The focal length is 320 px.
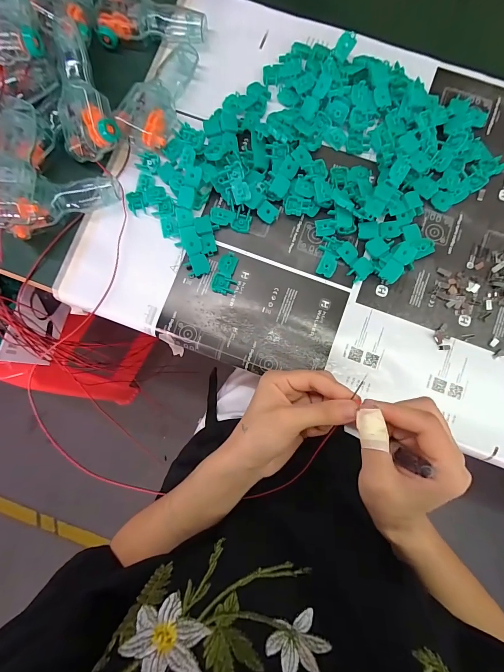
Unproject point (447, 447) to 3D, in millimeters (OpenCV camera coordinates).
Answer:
(132, 75, 214)

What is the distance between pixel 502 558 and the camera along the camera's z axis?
97.2cm

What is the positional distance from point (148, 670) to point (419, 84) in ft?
1.773

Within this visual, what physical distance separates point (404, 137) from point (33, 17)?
0.389m

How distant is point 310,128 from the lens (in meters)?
0.351

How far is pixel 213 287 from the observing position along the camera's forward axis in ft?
1.110

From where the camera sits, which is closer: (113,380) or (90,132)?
(90,132)

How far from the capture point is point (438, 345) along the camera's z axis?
332 mm

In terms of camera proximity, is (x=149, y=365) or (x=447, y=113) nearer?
(x=447, y=113)

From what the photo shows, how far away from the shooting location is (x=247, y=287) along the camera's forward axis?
34.4 cm

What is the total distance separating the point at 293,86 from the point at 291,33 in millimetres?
77

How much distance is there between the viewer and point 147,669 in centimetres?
16.2

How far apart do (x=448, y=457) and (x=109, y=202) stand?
1.278ft

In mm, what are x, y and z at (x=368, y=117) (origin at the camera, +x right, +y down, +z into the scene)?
(124, -233, 341)

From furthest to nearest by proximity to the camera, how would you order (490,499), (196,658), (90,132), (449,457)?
(490,499)
(90,132)
(449,457)
(196,658)

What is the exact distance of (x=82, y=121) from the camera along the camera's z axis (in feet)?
1.067

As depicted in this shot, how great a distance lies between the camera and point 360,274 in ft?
1.109

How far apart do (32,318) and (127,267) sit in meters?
0.250

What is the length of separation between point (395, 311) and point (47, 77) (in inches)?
17.52

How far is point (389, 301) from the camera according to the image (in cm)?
33.8

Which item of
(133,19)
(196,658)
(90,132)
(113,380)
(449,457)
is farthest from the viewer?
(113,380)

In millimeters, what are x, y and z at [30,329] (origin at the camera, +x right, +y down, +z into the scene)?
(-345, -11, 494)

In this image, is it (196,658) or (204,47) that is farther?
(204,47)
